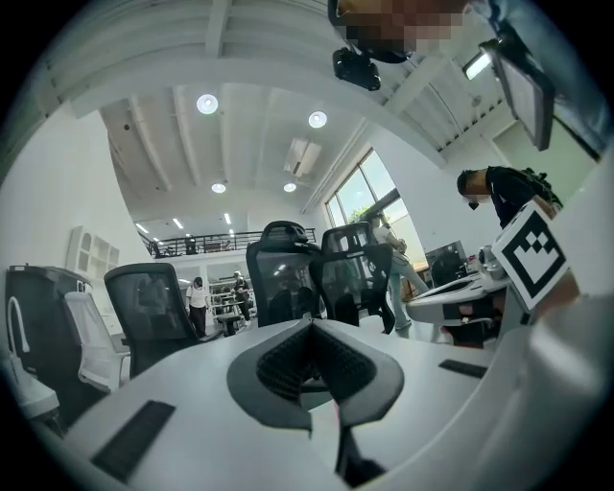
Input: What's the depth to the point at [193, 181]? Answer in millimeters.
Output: Roughly 4354 millimeters.
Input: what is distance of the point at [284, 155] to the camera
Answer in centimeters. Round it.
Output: Close to 430 centimeters.
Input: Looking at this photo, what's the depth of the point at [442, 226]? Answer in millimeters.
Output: I'd say 2292 millimeters.
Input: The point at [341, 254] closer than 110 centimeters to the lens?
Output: Yes
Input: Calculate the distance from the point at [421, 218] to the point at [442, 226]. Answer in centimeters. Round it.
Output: Approximately 49 centimeters.
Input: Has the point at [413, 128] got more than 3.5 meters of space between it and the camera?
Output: No
